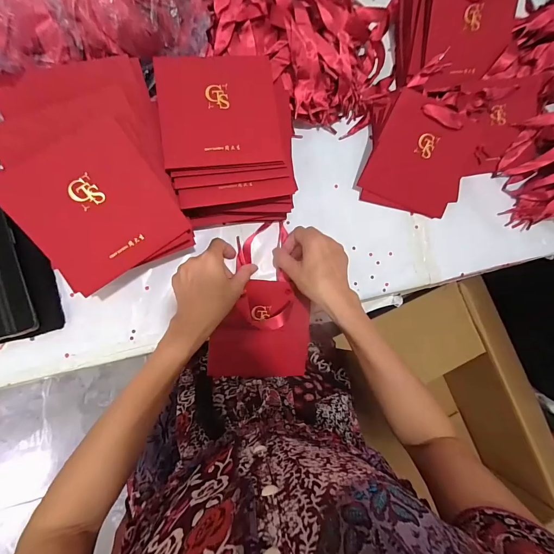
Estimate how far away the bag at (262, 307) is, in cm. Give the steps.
Endpoints: (263, 225), (259, 378)
Actual size: about 21.4 cm
Size in the image = sqrt((263 - 259)^2 + (378 - 225)^2) = 153 px
Focal length: about 310 px
Depth = focal length * actual size / size in the image = 310 * 21.4 / 153 = 43.4 cm
